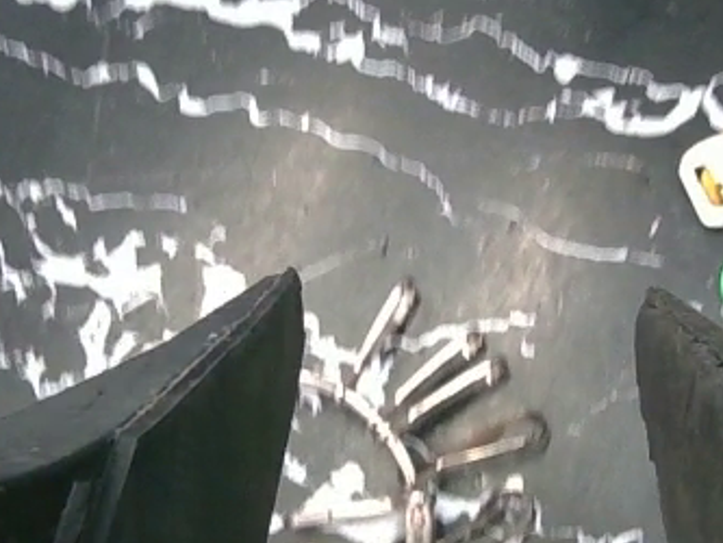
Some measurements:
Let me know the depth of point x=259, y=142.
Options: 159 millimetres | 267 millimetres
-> 267 millimetres
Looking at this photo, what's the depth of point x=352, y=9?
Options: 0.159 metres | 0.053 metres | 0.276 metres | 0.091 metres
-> 0.276 metres
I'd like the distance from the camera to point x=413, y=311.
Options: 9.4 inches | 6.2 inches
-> 9.4 inches
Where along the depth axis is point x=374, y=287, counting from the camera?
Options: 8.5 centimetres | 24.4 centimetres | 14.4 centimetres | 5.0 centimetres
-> 24.4 centimetres
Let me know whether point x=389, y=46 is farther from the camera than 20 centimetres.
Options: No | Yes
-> Yes
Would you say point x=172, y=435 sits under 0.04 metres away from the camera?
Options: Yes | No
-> No
